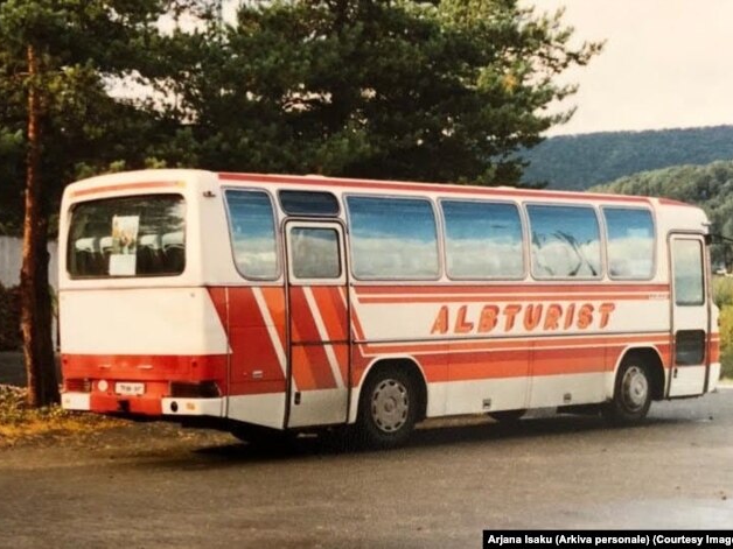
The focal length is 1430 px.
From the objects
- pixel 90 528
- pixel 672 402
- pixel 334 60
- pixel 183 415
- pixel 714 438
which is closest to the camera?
pixel 90 528

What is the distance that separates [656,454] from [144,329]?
5544 mm

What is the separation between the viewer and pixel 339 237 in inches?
610

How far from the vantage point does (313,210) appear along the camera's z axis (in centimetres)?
1530

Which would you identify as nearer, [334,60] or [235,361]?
[235,361]

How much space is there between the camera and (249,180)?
1472 cm

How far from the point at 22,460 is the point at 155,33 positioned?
6.05m

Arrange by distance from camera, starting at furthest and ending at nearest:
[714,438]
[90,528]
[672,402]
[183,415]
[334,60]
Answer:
1. [672,402]
2. [334,60]
3. [714,438]
4. [183,415]
5. [90,528]

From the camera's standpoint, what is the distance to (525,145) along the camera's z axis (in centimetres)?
2511

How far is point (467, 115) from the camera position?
23251 mm

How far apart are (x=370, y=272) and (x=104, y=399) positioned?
3.21 metres

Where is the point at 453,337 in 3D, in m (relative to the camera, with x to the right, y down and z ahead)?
(1.01, 0.73, 16.63)

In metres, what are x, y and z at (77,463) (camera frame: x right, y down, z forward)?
(-2.95, 1.93, 14.58)

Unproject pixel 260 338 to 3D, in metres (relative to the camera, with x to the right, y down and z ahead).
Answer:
(-1.07, 0.65, 14.55)

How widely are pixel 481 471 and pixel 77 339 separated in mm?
4618

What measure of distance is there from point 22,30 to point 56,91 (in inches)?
33.7

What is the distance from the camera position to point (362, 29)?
21.8 m

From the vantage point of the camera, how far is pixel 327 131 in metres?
21.9

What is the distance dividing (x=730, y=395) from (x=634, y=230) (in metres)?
8.65

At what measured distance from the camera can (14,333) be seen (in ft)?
100

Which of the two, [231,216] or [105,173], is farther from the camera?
[105,173]

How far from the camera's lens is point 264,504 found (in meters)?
11.3

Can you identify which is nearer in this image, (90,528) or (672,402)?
(90,528)
